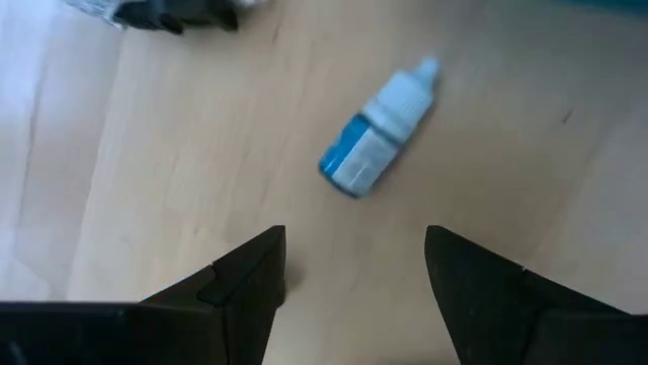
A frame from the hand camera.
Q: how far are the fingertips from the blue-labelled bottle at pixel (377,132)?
37 mm

